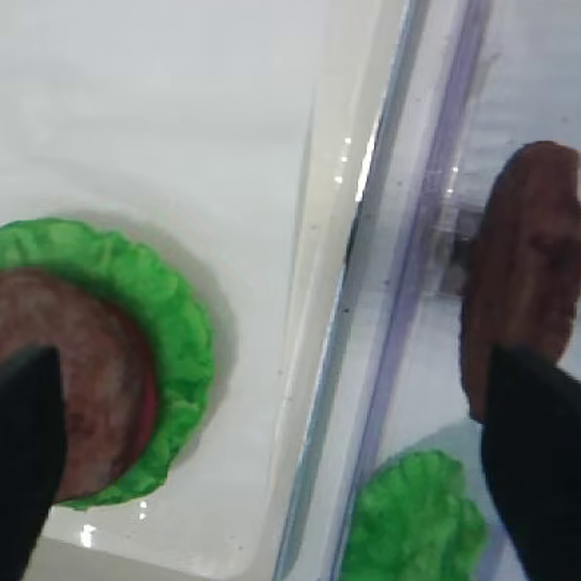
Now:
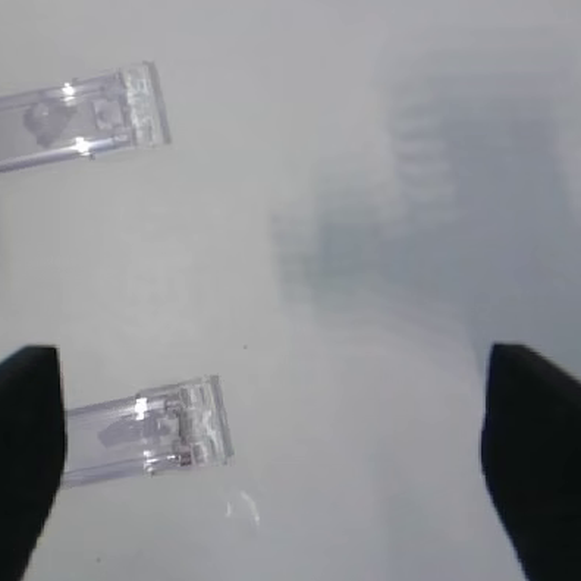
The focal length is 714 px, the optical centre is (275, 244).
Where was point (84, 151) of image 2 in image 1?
out of view
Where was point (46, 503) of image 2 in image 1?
on the gripper
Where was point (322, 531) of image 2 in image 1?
out of view
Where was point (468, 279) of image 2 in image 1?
out of view
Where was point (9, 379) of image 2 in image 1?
on the gripper
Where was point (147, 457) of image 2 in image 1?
out of view
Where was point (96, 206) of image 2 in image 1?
out of view
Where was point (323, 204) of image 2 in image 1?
out of view
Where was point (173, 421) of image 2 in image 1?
out of view
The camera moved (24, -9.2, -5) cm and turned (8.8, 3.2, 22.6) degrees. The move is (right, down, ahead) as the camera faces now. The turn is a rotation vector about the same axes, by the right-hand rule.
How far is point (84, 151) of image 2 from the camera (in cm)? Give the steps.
Match in image 1: out of view, so can't triangulate
Depth: about 33.3 cm
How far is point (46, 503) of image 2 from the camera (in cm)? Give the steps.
Match in image 1: it moves with the camera, so can't triangulate
Depth: about 11.4 cm
